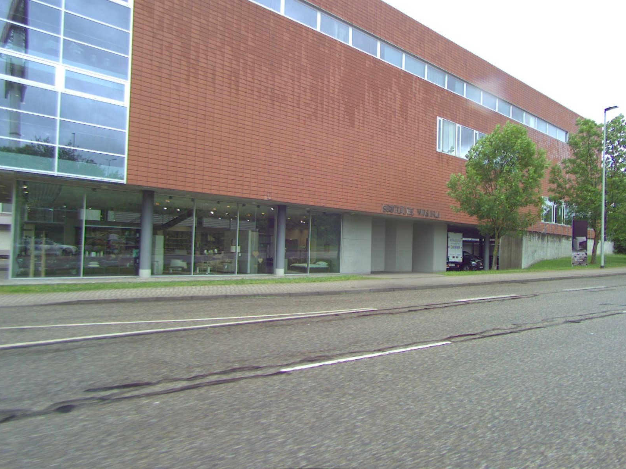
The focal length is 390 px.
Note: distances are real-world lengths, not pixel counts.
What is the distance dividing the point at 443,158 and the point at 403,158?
4.69 metres

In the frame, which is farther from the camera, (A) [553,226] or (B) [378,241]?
(A) [553,226]

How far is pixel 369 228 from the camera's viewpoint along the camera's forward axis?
27.1m

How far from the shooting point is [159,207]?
2975cm

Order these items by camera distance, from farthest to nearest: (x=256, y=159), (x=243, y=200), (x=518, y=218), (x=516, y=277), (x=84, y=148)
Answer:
(x=518, y=218), (x=243, y=200), (x=256, y=159), (x=516, y=277), (x=84, y=148)

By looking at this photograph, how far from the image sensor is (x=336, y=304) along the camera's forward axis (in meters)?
9.94

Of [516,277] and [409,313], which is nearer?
[409,313]

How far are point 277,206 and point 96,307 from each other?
14.2m

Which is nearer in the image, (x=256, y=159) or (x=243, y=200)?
(x=256, y=159)

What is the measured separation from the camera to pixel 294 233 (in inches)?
1366

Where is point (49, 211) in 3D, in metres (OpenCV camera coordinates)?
(-31.70, -2.70, 46.54)

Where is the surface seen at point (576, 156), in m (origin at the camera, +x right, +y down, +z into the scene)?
(20.45, -5.86, 29.86)

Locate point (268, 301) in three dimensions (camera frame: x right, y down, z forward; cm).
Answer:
(-118, 174, 1031)

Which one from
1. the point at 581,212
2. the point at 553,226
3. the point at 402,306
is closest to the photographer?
the point at 402,306

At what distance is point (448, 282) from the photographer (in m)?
15.4

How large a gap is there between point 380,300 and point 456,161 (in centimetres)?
2367

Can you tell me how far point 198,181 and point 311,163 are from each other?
6.83m

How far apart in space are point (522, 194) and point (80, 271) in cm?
2336

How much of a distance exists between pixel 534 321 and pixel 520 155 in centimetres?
1798

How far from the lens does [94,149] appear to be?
51.9ft

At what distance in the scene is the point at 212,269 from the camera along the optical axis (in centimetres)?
2409

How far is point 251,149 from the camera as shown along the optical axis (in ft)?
66.1

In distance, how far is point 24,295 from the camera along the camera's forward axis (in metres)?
11.1
